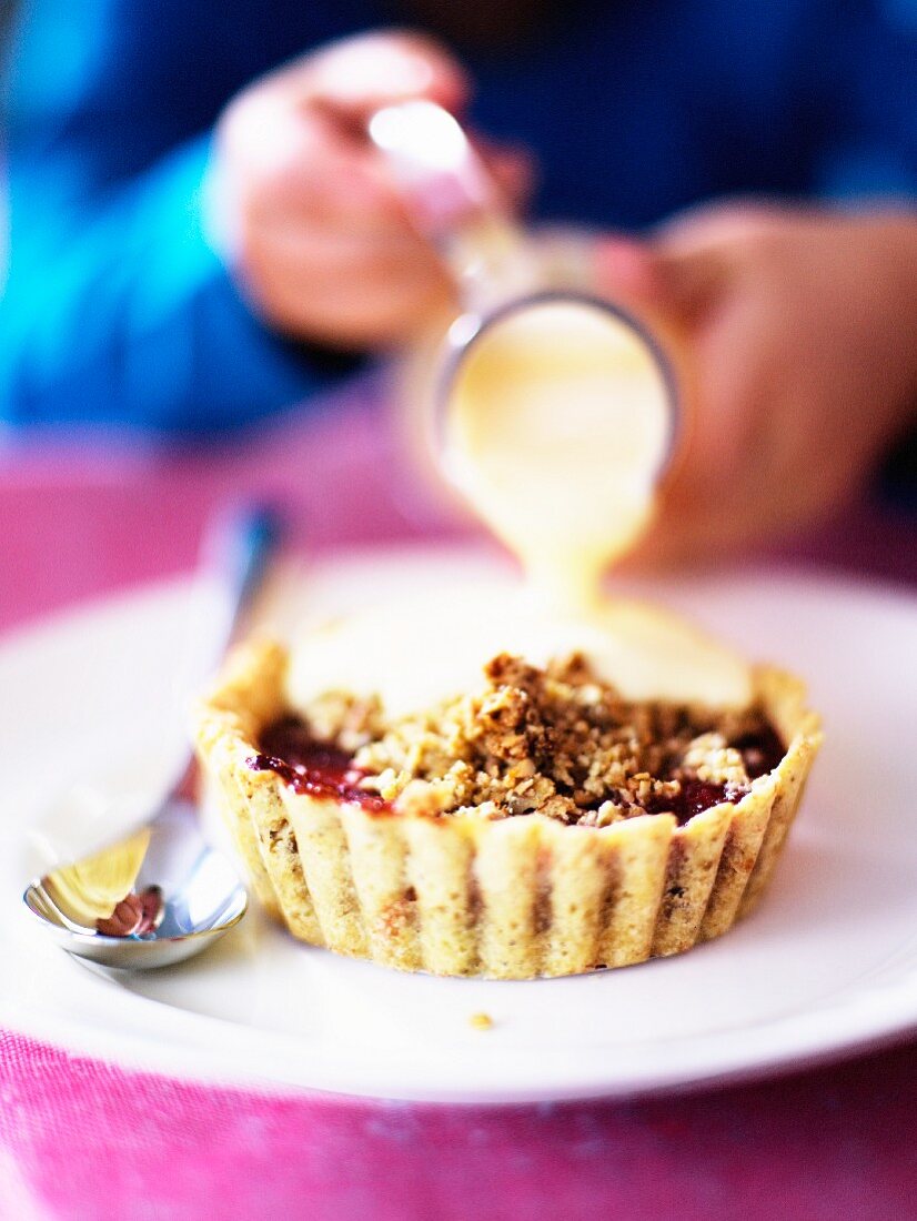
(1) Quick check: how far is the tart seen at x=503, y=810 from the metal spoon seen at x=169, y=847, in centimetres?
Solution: 6.6 centimetres
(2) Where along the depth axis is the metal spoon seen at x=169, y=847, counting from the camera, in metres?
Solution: 0.353 metres
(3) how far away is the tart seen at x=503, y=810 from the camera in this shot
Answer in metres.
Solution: 0.328 metres
